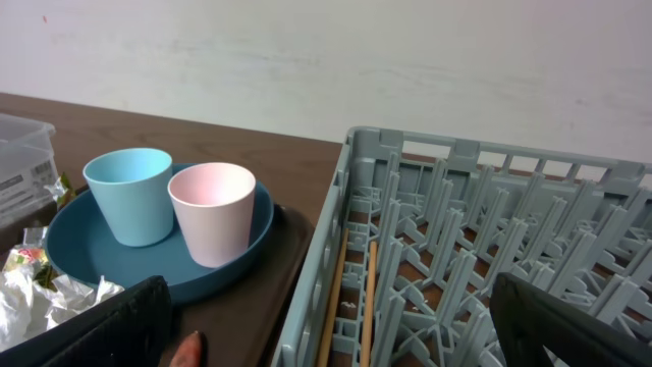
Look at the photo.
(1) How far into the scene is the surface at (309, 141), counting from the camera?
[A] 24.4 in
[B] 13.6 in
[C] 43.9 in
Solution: [A] 24.4 in
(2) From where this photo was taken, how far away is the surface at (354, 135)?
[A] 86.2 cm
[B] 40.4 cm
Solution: [B] 40.4 cm
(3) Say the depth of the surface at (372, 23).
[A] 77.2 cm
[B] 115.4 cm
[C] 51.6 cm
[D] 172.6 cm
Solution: [C] 51.6 cm
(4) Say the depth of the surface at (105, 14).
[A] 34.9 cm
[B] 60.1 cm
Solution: [B] 60.1 cm
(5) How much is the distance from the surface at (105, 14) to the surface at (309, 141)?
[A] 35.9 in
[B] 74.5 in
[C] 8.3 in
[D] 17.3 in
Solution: [D] 17.3 in
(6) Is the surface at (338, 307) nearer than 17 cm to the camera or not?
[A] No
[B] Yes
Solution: [A] No
